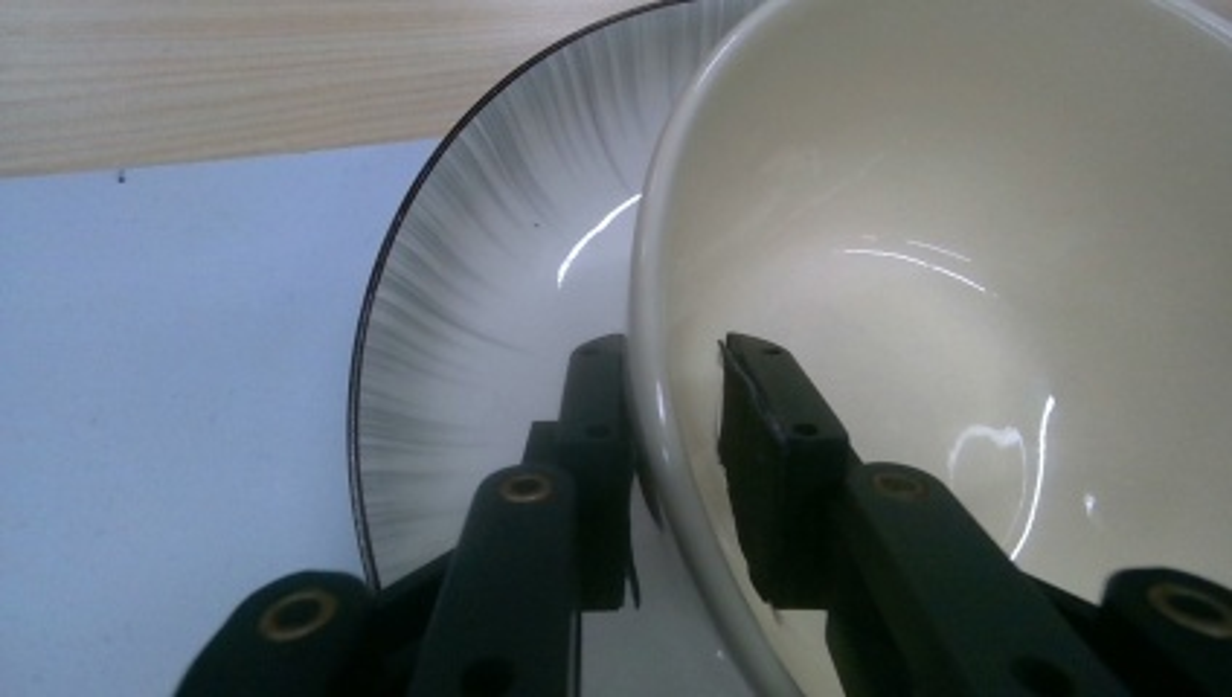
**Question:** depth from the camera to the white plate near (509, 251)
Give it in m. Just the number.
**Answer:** 0.124

